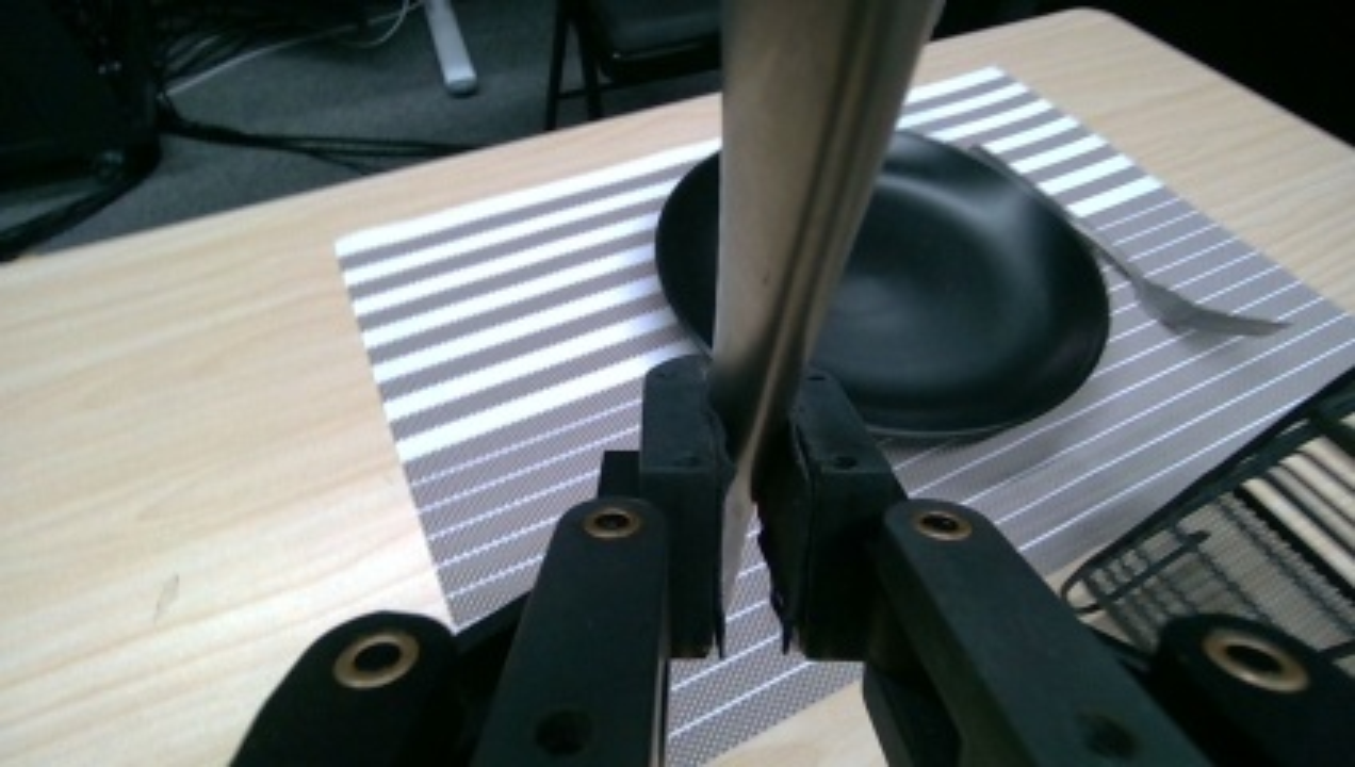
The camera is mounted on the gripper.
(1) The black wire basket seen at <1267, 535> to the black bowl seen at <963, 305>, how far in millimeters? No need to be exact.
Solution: Approximately 149 millimeters
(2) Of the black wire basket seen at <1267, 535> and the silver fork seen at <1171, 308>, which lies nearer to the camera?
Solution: The black wire basket
